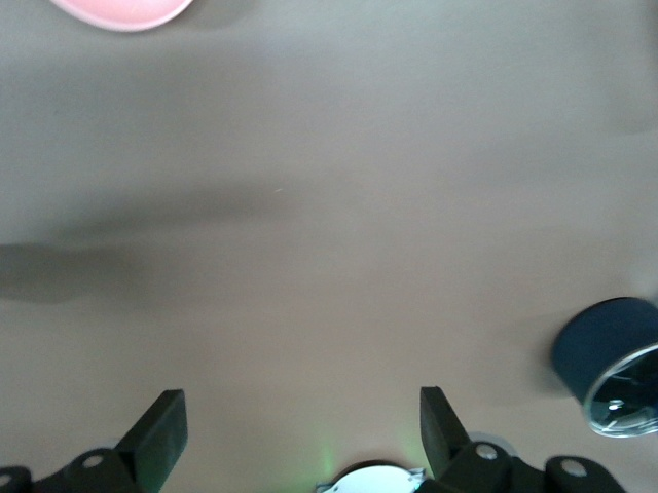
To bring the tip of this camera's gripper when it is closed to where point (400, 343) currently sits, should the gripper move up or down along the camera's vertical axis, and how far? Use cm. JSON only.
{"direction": "down", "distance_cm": 6.7}

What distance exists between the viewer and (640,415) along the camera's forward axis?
0.53m

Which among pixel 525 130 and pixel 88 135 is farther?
pixel 525 130

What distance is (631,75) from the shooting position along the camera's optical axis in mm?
382

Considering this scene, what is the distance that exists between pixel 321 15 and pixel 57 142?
267 mm

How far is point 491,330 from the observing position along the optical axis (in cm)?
53.2

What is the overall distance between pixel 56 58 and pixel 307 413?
20.22 inches

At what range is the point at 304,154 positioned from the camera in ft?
1.29

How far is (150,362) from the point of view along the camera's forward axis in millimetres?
506

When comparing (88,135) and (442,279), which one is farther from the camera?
(442,279)

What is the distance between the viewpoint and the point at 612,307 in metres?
0.51

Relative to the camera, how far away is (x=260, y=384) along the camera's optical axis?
543mm

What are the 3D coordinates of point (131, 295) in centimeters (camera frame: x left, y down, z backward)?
(23.0, 5.4, -45.4)

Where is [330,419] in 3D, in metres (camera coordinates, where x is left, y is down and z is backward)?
(0.002, 0.257, -0.593)

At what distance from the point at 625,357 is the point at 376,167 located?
1.195 ft

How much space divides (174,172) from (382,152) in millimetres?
207

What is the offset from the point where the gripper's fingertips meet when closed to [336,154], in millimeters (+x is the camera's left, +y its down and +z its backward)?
(-16, -153, -231)

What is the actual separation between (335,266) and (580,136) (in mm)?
292

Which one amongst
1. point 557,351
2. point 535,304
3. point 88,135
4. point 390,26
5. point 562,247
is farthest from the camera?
point 557,351

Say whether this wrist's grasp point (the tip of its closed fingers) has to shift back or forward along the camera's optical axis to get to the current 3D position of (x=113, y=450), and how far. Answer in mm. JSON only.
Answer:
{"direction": "back", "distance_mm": 56}

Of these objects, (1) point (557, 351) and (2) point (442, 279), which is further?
(1) point (557, 351)

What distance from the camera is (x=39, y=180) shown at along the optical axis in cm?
38.1

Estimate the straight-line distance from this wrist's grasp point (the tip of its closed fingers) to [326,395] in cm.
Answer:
43.0

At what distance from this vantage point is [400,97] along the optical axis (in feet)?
1.22

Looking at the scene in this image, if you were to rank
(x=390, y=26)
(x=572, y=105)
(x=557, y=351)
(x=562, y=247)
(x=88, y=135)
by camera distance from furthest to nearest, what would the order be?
(x=557, y=351)
(x=562, y=247)
(x=572, y=105)
(x=88, y=135)
(x=390, y=26)

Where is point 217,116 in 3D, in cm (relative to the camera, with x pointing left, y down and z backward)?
(10.6, -12.2, -36.7)

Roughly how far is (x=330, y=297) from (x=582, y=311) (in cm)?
34.3
